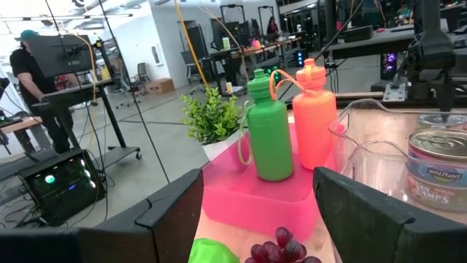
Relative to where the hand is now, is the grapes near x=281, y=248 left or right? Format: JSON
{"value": "right"}

